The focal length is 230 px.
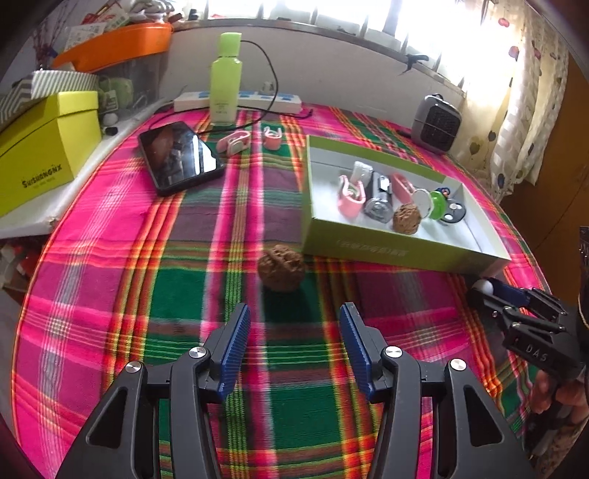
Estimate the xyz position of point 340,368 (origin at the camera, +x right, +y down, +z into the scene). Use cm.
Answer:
(2.7, 7.0, 12.0)

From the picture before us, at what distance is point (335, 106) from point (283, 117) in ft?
0.96

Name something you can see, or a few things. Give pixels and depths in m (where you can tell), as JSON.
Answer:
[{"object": "power strip", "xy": [243, 100], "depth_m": 0.352}, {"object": "green bottle", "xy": [225, 77], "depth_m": 0.246}, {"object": "black phone", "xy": [180, 157], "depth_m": 0.212}, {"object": "small grey heater", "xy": [436, 123], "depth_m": 0.380}, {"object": "brown walnut", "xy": [282, 267], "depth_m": 0.133}, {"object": "yellow box", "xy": [44, 147]}]

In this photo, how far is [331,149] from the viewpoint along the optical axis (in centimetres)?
24.4

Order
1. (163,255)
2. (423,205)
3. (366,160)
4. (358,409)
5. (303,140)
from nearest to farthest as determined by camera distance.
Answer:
(358,409) < (163,255) < (423,205) < (366,160) < (303,140)

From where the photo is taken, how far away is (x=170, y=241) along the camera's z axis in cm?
15.6

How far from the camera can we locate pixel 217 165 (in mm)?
212

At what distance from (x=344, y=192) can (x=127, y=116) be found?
477 millimetres

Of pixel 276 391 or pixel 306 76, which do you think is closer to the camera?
pixel 276 391

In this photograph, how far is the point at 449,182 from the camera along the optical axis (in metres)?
0.26

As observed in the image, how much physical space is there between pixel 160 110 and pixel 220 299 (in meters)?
0.45

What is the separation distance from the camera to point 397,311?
0.15 meters

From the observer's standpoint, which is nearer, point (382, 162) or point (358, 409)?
point (358, 409)

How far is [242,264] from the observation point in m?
0.15

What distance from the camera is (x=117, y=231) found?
0.495 ft

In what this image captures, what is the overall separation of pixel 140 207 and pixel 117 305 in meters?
0.10

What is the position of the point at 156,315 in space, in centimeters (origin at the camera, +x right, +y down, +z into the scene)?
(-8.7, 4.1, 11.9)

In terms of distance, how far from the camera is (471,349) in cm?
13.5
